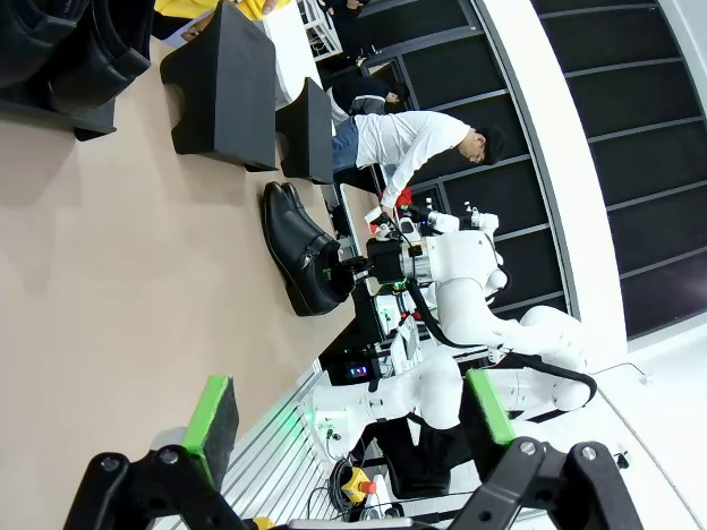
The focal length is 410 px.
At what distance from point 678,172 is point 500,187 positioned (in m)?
2.207

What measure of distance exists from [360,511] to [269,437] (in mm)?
511

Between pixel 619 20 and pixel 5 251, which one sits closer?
pixel 5 251

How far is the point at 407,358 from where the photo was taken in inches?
99.47

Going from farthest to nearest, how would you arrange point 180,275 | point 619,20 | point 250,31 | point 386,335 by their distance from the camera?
point 619,20 > point 386,335 > point 250,31 > point 180,275

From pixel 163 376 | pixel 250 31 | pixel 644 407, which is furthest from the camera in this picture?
pixel 644 407

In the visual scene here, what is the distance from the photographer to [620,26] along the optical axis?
11.210ft

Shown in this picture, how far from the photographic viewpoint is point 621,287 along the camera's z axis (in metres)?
3.967

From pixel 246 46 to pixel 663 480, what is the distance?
10.998 feet

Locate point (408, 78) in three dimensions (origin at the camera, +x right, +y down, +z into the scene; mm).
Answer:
(642, -2176, 4440)

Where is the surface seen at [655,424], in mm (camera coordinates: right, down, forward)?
(2575, 1346, 2636)

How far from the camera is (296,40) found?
1.442m

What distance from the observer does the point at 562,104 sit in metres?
3.814

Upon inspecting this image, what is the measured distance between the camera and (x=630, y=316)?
3.962 meters

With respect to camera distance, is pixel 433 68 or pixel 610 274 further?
pixel 433 68

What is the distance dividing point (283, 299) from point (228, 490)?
1.217 ft

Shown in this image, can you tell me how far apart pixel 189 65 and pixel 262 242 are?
34.1cm

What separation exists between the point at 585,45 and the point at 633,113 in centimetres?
92.8

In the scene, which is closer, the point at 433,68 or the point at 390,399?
the point at 390,399

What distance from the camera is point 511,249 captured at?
4452mm

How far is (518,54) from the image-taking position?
12.627 ft

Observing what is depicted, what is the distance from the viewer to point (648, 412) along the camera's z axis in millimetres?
2820

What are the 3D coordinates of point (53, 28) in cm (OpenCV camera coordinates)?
(-16.6, -13.2, 15.6)
